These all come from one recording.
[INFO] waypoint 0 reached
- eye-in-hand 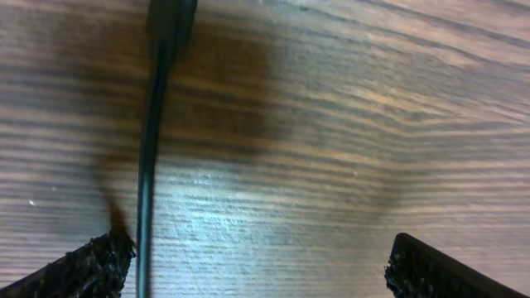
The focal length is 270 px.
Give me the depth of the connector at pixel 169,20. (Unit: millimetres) 75 millimeters.
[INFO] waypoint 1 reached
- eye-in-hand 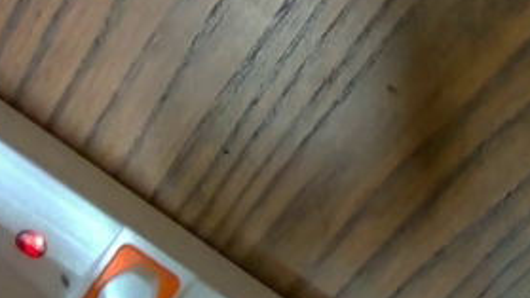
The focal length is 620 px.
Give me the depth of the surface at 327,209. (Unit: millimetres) 147 millimeters.
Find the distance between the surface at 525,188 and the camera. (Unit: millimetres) 138 millimeters.
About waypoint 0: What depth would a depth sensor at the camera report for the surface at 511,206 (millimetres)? 122 millimeters.
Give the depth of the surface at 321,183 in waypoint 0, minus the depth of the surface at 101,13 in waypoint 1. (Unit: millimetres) -47 millimeters.
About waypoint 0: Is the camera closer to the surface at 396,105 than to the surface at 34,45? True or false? False.
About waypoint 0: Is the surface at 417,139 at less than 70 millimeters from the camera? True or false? False.
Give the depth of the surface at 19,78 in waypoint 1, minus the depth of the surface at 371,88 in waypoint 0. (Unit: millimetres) 64 millimeters.
